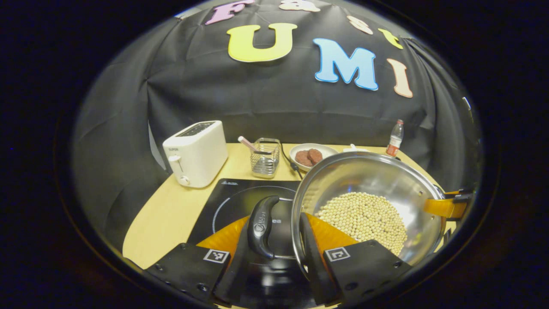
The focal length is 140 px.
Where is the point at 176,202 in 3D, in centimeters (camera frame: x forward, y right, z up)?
(31.1, -29.3, -15.7)

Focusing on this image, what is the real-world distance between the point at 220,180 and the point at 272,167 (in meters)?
0.174

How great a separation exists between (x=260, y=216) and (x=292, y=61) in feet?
2.223

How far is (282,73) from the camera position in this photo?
517mm

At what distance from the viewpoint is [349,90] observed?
1.753 ft

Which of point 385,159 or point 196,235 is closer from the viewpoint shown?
point 196,235

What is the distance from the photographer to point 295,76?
1.726 ft

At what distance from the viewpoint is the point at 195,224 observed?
213 mm

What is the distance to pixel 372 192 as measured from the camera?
0.222 meters

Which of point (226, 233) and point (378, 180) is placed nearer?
point (226, 233)

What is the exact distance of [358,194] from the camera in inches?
8.78

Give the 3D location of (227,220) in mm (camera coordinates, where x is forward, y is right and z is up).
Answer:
(234, -94, -144)

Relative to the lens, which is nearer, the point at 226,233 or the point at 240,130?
the point at 226,233

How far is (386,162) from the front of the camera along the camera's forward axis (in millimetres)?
216

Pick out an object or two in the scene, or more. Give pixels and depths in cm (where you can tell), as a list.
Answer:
- wire basket [265,157]
- black induction cooktop [233,201]: 28.3 cm
- white toaster [196,152]: 32.9 cm

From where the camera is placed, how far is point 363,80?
1.604ft

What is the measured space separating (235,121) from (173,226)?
22.56 inches

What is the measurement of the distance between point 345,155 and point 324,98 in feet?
1.591
